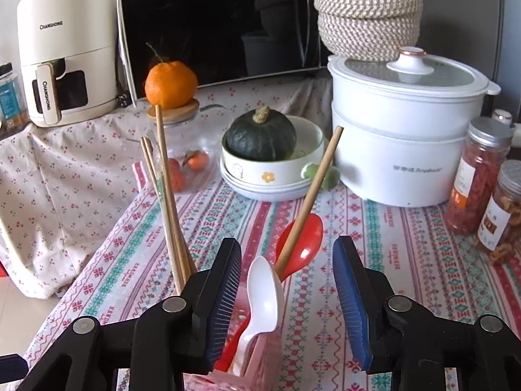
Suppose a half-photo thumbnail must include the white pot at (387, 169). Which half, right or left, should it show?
right
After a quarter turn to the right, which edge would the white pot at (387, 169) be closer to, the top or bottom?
bottom
